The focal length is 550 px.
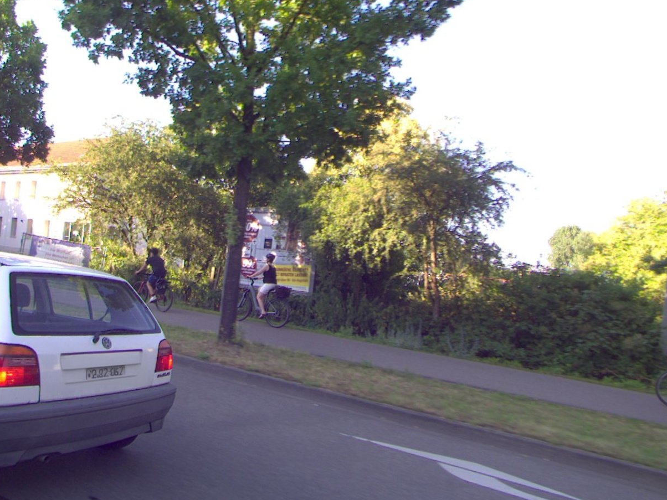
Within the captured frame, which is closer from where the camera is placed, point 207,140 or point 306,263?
point 207,140

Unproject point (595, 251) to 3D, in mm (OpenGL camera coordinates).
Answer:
(10116, -82, -22606)

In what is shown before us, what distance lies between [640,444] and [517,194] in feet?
29.4

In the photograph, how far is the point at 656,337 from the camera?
45.5 ft

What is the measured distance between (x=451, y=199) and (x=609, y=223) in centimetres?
1236

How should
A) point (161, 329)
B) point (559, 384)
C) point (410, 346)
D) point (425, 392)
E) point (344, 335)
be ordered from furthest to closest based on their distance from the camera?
point (344, 335) > point (410, 346) > point (559, 384) > point (425, 392) > point (161, 329)

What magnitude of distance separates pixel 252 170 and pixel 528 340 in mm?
9030

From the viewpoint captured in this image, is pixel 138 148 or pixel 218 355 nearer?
pixel 218 355

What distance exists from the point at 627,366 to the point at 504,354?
256cm

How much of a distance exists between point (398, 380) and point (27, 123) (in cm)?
1202

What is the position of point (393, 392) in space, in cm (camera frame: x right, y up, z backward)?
(86, -201, -809)

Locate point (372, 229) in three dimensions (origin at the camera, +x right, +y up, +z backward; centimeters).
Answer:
(111, 56, -1637)

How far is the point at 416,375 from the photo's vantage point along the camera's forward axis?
954cm

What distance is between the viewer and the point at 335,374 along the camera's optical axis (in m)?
8.59

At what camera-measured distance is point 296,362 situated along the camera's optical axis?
30.5 ft

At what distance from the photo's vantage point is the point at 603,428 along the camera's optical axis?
7514mm

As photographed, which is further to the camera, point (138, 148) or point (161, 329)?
point (138, 148)

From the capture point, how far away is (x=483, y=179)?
44.8 feet

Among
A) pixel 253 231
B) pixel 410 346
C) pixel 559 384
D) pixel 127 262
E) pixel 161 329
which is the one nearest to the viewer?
pixel 161 329

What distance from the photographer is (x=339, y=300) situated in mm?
17028

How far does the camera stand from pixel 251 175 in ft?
32.0

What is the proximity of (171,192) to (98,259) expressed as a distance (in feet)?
27.2

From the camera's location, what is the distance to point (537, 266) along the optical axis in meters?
16.0
